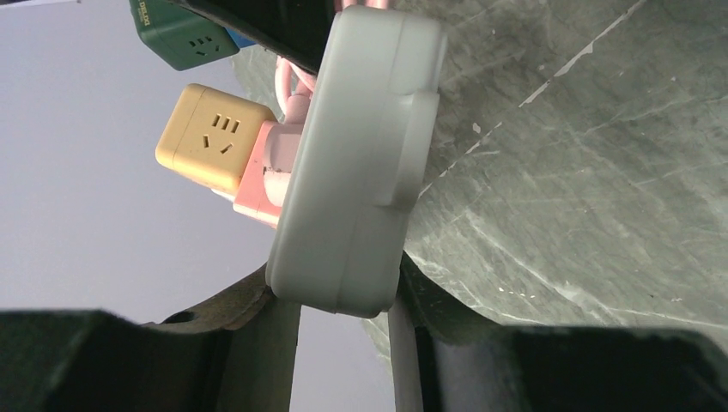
1. How far from the camera would you say pixel column 549, row 110 is?
0.199 m
2. the depth at pixel column 683, row 306?
0.178 m
3. nearer the camera? pixel column 191, row 99 or pixel column 64, row 84
pixel column 191, row 99
4. Work out how far pixel column 703, row 37 is from the camera's viewpoint.
0.136 m
